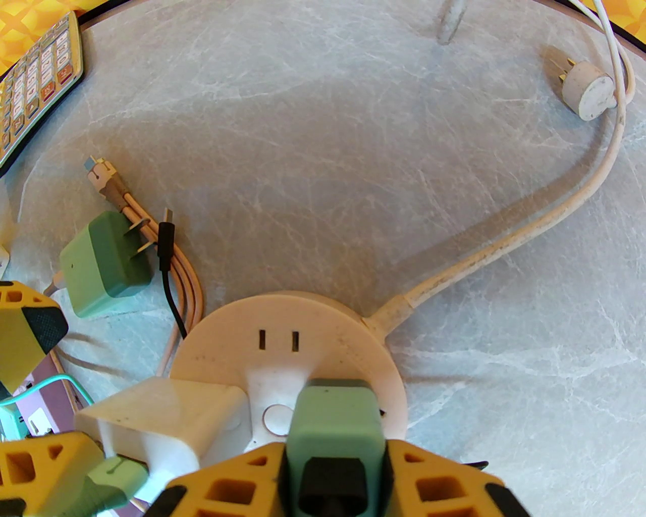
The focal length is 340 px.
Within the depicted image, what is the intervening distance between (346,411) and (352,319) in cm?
4.0

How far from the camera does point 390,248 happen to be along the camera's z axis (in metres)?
0.150

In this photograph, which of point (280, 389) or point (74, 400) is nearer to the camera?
point (280, 389)

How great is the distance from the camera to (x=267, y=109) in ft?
0.503

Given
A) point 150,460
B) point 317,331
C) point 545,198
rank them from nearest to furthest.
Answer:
point 150,460 → point 317,331 → point 545,198

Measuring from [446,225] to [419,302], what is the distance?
0.038 meters

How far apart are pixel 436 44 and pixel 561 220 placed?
0.118m

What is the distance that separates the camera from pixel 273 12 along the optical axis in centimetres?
15.3

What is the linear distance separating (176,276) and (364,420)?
4.57 inches

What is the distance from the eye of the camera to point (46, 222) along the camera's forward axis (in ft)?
0.540

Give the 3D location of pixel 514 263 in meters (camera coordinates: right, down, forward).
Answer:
(0.092, -0.007, 0.146)

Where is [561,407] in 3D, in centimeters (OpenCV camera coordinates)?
(13.5, 7.4, 14.4)

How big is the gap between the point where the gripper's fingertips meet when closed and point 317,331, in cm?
4.4

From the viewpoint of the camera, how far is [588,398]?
5.62 inches

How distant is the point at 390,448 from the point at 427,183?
0.382 feet

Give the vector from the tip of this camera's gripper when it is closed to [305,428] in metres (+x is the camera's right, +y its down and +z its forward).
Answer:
(-0.007, -0.011, -0.011)

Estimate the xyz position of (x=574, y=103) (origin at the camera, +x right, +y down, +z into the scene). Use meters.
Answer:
(0.138, -0.096, 0.126)

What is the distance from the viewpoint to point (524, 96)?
14.4 cm

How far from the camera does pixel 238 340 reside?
4.86 inches

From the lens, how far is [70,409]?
159mm

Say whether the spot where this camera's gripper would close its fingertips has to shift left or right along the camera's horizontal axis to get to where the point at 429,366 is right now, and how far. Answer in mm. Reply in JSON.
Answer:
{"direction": "right", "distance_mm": 46}

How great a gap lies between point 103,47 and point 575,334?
370 millimetres

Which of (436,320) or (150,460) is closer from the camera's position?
(150,460)

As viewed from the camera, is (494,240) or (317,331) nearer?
(317,331)

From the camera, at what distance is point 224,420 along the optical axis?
0.324ft

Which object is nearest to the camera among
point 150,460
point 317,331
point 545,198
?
point 150,460

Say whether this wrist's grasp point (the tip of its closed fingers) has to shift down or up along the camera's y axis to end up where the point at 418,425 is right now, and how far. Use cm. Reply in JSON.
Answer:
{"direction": "down", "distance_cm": 2.4}
